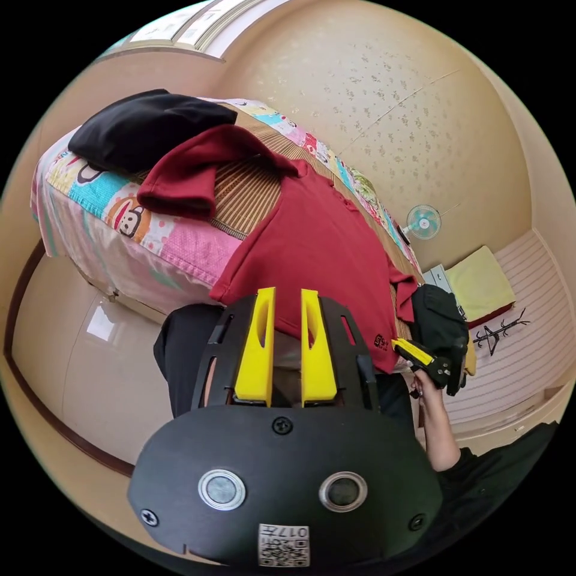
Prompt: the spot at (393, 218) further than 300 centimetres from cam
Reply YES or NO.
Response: NO

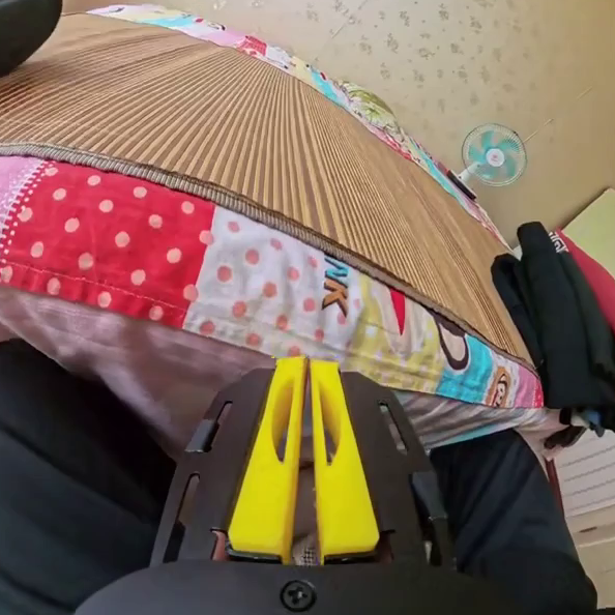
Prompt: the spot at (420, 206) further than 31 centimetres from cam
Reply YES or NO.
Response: YES

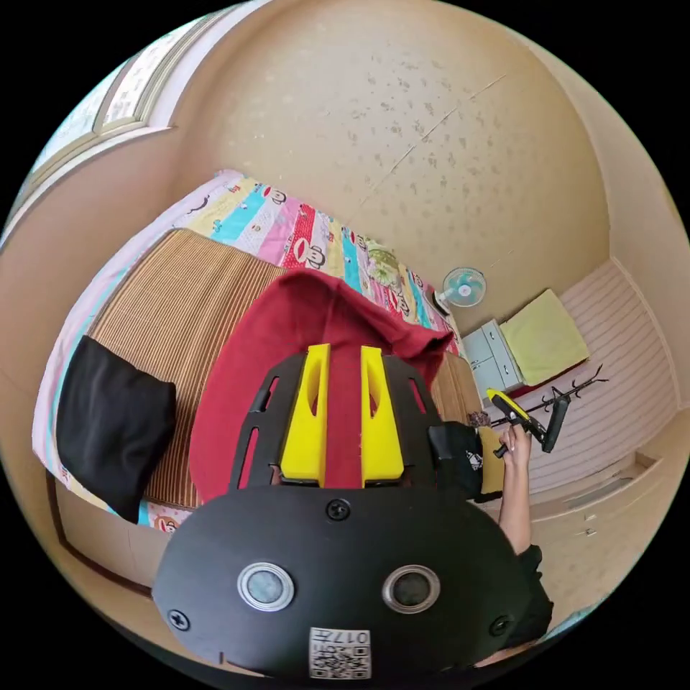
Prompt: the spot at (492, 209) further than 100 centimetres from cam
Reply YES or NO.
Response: YES

